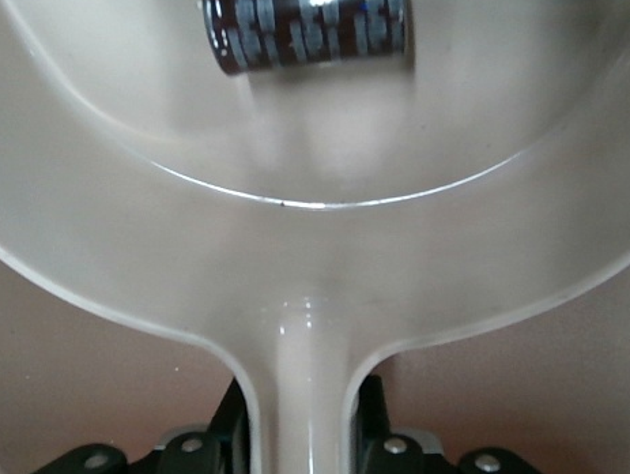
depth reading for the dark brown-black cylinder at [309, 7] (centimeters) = 14
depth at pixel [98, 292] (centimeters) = 13
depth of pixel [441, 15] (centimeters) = 15
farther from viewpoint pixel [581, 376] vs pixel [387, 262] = pixel [581, 376]
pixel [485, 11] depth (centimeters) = 15
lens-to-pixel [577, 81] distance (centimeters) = 15
